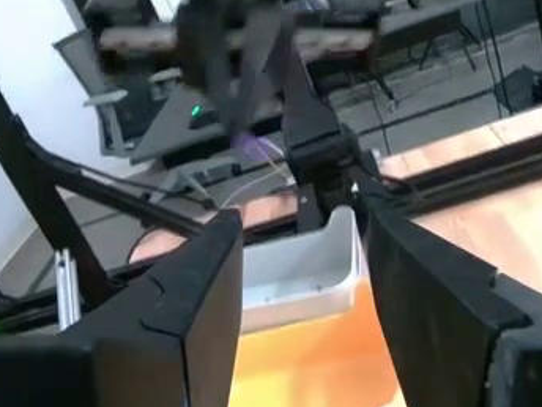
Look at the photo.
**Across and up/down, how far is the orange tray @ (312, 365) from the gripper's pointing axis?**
Move 3 cm to the right and 31 cm down.

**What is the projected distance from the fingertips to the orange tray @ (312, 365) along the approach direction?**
Estimated 28 cm.

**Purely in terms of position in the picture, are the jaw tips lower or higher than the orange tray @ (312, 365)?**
In the picture, the jaw tips appear higher than the orange tray @ (312, 365).

